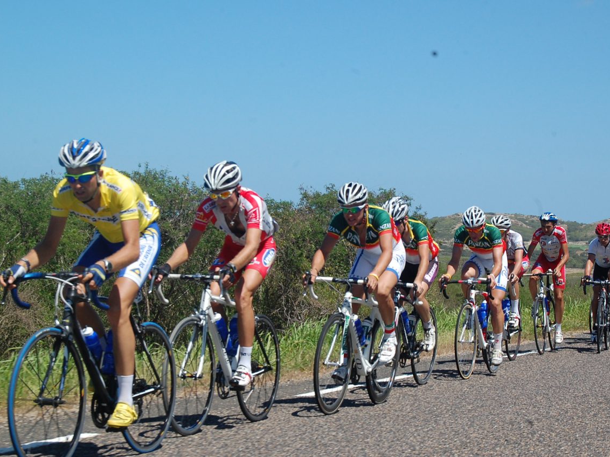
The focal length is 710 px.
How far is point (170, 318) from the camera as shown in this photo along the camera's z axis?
2588 centimetres

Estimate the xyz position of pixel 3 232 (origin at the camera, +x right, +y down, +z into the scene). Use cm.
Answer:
(-1028, 15, 2431)

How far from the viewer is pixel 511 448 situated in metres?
5.41

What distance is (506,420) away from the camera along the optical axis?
6.39 metres

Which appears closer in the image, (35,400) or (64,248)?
(35,400)

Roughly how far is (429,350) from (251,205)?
160 inches

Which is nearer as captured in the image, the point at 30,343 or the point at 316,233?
the point at 30,343

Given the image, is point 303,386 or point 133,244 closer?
point 133,244

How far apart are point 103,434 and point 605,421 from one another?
4407 mm

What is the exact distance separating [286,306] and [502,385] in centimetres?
1419

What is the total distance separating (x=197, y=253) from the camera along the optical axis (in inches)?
1000

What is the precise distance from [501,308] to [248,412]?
5.10 metres

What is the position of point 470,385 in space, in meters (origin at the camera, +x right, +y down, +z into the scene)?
(1.97, 1.88, 8.56)

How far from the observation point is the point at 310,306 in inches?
842

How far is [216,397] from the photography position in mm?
7580

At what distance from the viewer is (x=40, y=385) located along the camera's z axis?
4.52m

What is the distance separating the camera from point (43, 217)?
28484 millimetres

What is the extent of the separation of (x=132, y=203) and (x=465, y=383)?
5.39 metres

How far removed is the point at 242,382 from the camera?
19.5 ft

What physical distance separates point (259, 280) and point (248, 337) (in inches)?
19.5

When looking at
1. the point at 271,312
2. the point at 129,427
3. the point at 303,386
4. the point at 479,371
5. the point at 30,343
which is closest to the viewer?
the point at 30,343

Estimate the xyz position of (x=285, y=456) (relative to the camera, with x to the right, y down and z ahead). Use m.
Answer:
(-0.14, 1.61, 5.04)

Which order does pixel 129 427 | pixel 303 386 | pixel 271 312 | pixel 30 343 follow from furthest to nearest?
pixel 271 312 > pixel 303 386 > pixel 129 427 > pixel 30 343
